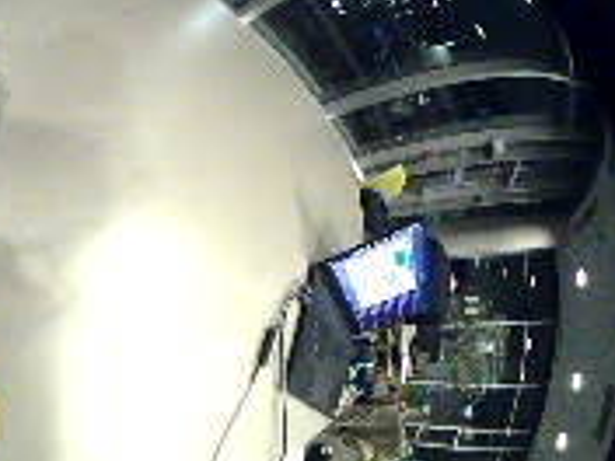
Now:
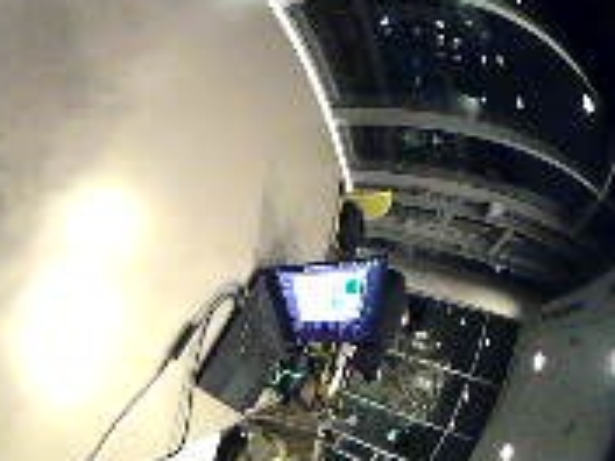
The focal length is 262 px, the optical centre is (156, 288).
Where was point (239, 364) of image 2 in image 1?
[317, 364]
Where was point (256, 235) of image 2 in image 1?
[301, 233]
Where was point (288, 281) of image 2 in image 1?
[340, 269]
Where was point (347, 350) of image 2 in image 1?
[409, 332]
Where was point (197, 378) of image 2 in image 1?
[286, 382]
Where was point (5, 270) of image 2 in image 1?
[105, 297]
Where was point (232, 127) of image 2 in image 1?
[254, 141]
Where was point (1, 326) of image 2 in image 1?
[108, 353]
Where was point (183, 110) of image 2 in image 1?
[213, 134]
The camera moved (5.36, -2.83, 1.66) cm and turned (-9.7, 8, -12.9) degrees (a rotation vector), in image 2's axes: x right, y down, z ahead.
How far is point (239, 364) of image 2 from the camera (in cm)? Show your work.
Same point in image 1: (317, 364)
Lens distortion: too large to triangulate
Estimated depth ≈ 51.7 cm
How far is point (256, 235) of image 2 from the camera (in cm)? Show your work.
Same point in image 1: (301, 233)
Lens distortion: too large to triangulate
Estimated depth ≈ 47.4 cm
